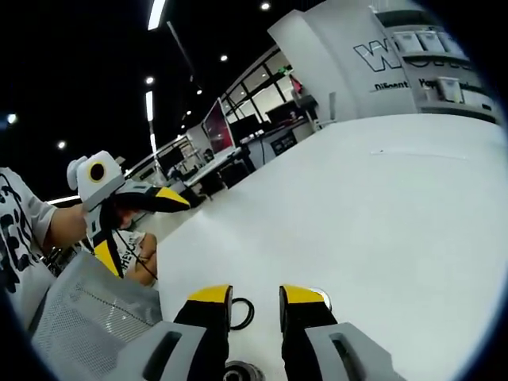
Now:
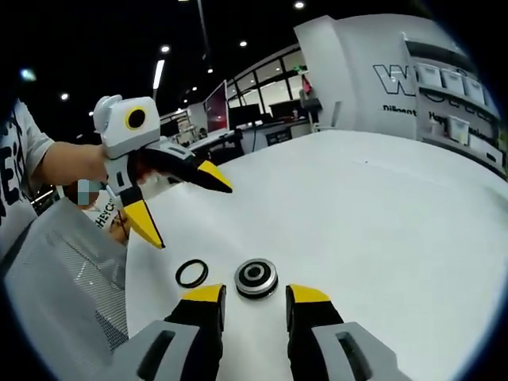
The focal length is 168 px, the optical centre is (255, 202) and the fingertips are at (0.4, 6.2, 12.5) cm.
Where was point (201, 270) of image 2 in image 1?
[247, 307]
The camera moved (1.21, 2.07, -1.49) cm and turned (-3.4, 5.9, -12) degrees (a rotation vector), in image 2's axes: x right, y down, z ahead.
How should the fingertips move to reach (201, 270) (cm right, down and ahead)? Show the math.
In image 1: (247, 307)
Lens distortion: too large to triangulate
Depth ~ 19.3 cm
Right of the camera ~ -6.9 cm
Down from the camera ~ 8.5 cm
Offset = (right, down, depth) - fingertips = (-6.9, 8.5, 19.3) - (0.4, 6.2, 12.5) = (-7.3, 2.3, 6.8) cm
Would the fingertips close on that exact spot? no
